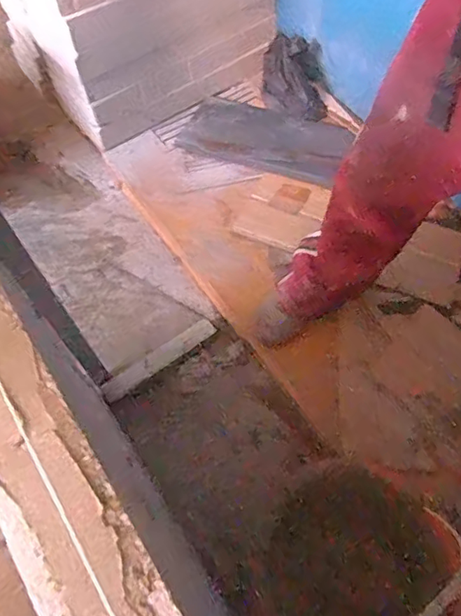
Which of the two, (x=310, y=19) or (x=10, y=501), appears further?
(x=310, y=19)

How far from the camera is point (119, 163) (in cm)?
132.5

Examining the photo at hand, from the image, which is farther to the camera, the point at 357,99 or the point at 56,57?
the point at 357,99

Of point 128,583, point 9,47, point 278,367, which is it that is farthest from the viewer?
point 9,47

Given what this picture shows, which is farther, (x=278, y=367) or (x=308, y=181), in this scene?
(x=308, y=181)

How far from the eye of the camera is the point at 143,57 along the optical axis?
120.6 cm

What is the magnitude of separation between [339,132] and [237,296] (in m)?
0.519

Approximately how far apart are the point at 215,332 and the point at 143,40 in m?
0.693

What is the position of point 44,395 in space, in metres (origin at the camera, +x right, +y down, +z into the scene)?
(-0.149, 0.068, 0.462)

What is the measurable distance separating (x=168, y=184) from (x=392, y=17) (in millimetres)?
713

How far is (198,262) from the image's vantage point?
1210 mm

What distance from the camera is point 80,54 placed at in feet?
3.578

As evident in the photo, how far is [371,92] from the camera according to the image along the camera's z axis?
1263 mm

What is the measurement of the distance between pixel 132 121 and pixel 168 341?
1.911ft

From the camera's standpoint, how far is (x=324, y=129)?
1.307 m

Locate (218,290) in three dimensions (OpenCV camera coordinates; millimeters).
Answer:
(-23, -43, 1173)

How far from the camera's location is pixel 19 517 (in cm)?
42.5

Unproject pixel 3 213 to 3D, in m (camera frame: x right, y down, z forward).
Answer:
(-0.528, -0.230, 1.277)

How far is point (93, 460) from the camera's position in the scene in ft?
1.451

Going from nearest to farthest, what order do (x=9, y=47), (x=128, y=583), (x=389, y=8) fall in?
1. (x=128, y=583)
2. (x=389, y=8)
3. (x=9, y=47)

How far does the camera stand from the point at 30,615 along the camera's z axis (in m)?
0.987

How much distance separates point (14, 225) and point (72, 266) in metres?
0.182

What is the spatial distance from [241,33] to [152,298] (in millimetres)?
745
